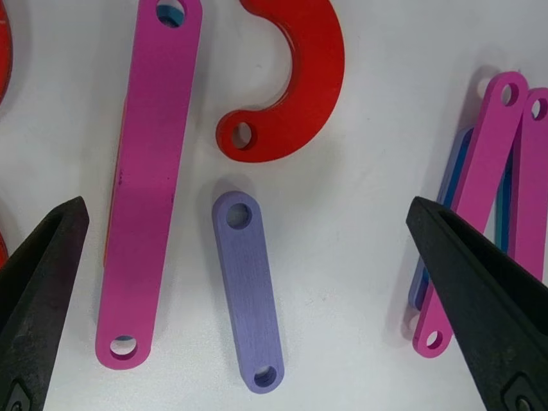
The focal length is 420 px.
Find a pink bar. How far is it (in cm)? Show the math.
Position in the image: (163, 55)
Edges: (121, 369), (168, 26)
Size in the image = √((168 − 121)² + (369 − 26)²) = 346 px
Actual size ≈ 11.8 cm
Depth = focal length × actual size ÷ size in the image = 420 × 11.8 ÷ 346 = 14.3 cm
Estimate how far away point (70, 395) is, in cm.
15.7
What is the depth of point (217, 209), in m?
0.153
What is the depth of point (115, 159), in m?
0.142
